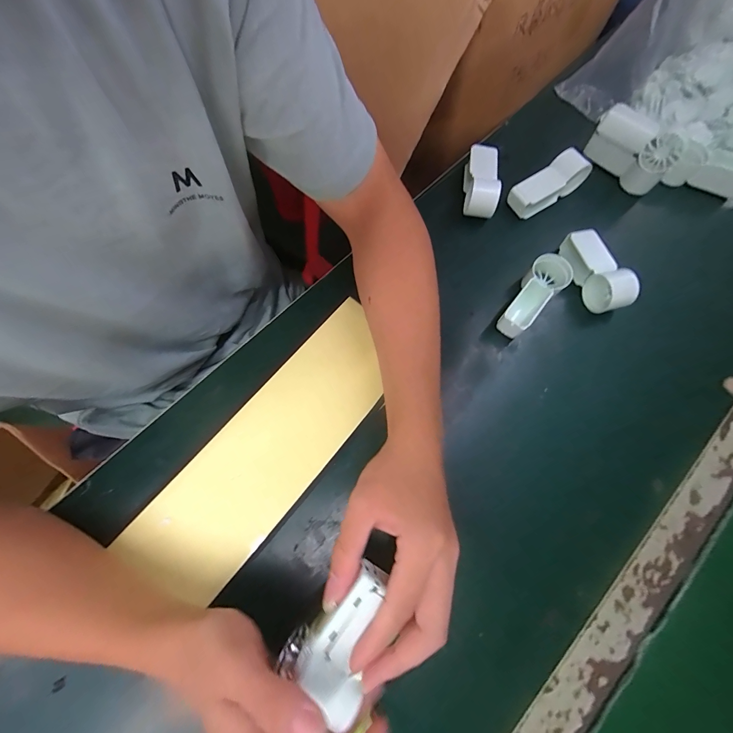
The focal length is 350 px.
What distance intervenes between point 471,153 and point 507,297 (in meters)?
0.17

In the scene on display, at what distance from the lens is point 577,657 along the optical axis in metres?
0.29

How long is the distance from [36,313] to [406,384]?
26.2 centimetres

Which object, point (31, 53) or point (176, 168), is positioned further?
point (176, 168)

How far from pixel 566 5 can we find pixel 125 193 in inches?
19.11

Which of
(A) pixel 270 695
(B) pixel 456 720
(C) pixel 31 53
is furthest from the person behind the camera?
(B) pixel 456 720

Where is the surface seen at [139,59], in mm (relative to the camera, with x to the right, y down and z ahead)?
(-117, -159, 178)

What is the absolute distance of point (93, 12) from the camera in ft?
0.52

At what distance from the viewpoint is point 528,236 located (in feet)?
1.34

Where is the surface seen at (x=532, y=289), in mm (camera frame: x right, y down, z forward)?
(171, -79, 356)

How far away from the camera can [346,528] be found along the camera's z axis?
0.23 meters

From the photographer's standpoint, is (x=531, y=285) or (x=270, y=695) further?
(x=531, y=285)

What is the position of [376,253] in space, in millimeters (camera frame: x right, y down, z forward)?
(9, -102, 311)

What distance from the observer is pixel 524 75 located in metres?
0.41

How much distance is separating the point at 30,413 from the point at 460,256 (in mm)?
806

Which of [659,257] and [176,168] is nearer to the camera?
[176,168]

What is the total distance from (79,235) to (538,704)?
1.571 feet

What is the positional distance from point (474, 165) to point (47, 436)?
843 millimetres

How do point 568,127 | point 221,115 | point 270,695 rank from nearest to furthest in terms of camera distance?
point 270,695 < point 221,115 < point 568,127

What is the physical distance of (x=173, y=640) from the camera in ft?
0.74

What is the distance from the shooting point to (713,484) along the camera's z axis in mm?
328

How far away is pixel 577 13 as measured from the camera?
1.288 ft

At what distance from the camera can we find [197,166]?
0.794 ft
